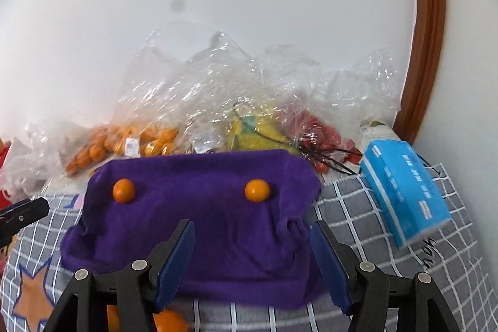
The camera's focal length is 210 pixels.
> If you widened the canvas to add room next to the blue tissue pack on the side away from the smoother orange at [257, 190], which edge would you extend, left or right?
right
> From the camera's view, would pushing the smoother orange at [257, 190] on its right side make it slide toward the blue tissue pack?
no
